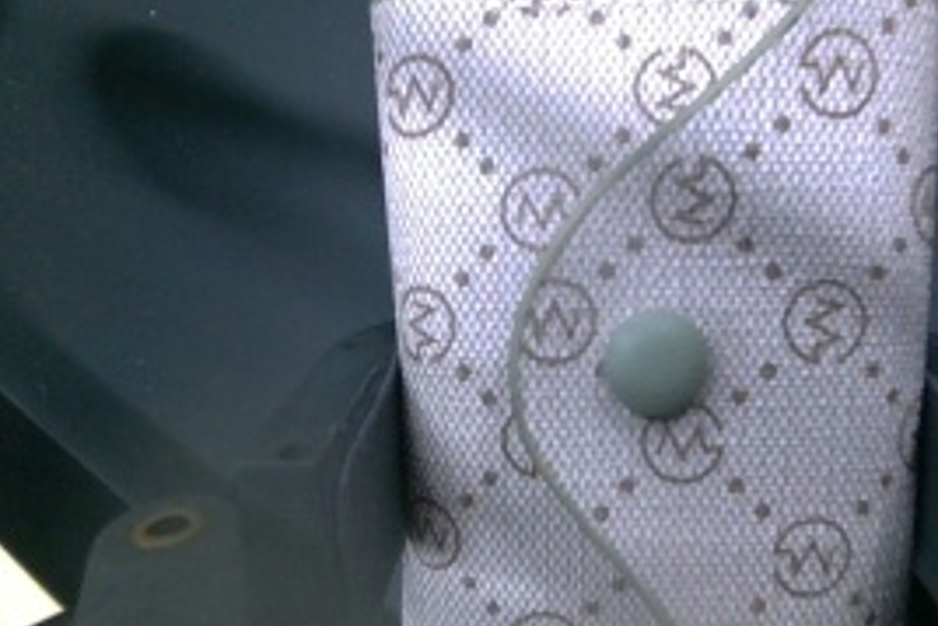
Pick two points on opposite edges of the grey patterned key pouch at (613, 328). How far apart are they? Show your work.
Physical span ~ 5.5 cm
Edges: (400, 328), (925, 328)
Span in pixels = 925 - 400 = 525 px
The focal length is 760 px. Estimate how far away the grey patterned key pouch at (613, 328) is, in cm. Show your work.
Depth = focal length * physical span / span in pixels = 760 * 5.5 / 525 = 8.0 cm
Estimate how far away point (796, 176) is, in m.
0.072
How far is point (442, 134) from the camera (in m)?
0.077
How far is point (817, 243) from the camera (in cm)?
7.4
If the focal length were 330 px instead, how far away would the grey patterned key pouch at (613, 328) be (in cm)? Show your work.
Depth = focal length * physical span / span in pixels = 330 * 5.5 / 525 = 3.5 cm
